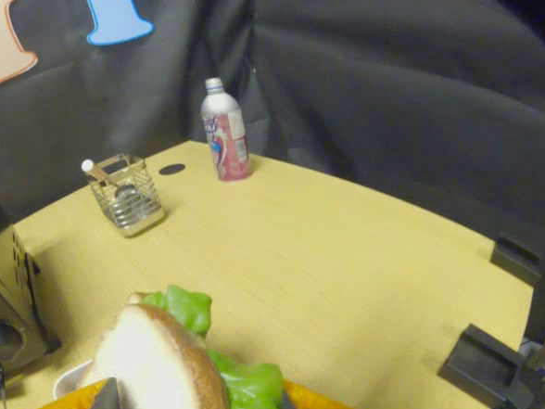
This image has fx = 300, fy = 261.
> Which one is more in the foreground, the spot at (50, 81) or the spot at (100, 160)?
The spot at (50, 81) is the nearer one.
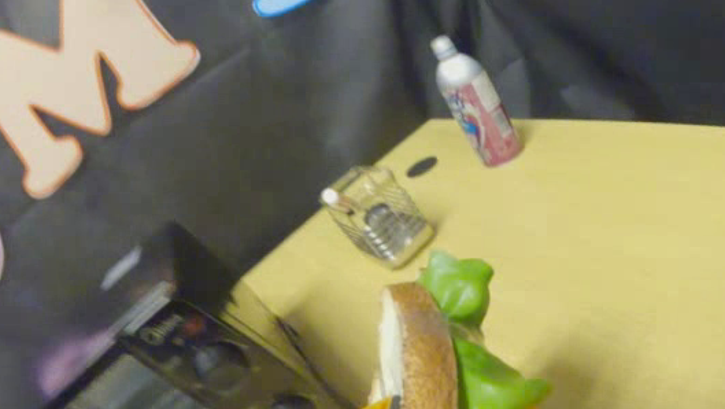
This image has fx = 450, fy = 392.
> Which one is more in the foreground, the spot at (583, 336) or the spot at (222, 349)?
The spot at (222, 349) is the nearer one.
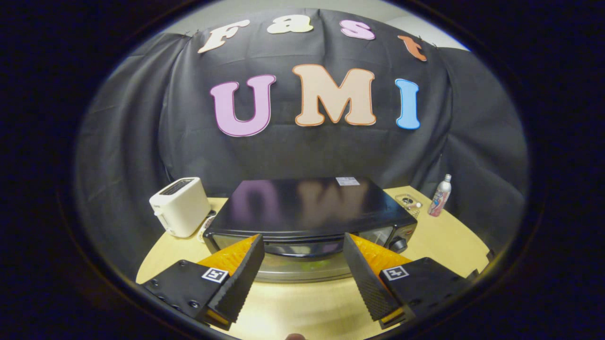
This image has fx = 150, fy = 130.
> Which one is more in the foreground, the spot at (313, 292) or the spot at (362, 90)?
The spot at (313, 292) is the nearer one.
